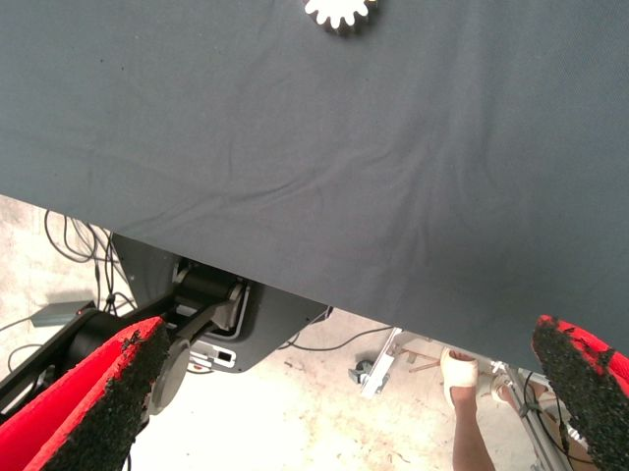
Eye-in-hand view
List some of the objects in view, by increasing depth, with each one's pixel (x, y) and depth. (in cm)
- white slipper: [455, 372], 125.2 cm
- white slipper: [498, 381], 126.0 cm

